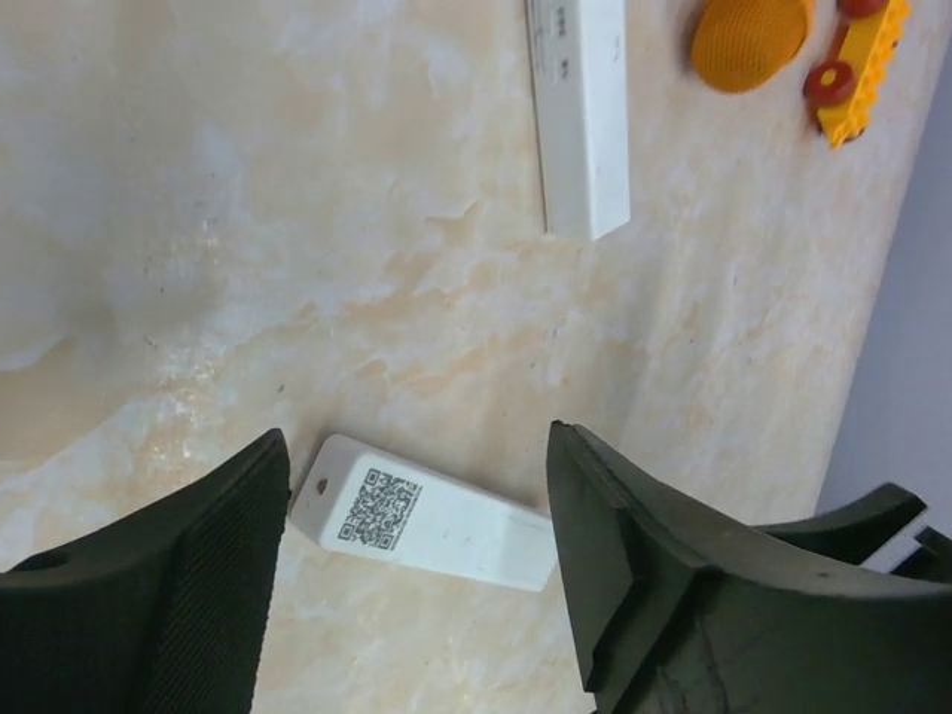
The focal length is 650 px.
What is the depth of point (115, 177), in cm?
15.8
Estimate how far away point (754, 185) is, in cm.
40.7
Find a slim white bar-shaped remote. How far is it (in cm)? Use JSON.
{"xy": [383, 509], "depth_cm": 22.0}
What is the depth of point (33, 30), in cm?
14.0
